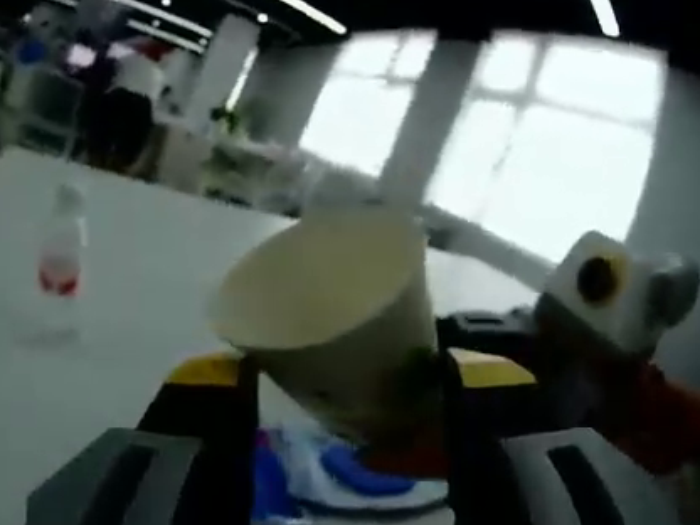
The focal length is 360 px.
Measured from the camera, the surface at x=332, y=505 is 0.269 meters away.
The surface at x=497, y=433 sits 0.069 meters from the camera.
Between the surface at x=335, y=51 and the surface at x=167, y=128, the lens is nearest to the surface at x=167, y=128.
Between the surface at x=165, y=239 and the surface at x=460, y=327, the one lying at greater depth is the surface at x=165, y=239.
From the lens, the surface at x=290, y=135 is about 4.807 meters away.
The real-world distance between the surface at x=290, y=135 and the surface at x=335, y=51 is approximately 1.372 meters.
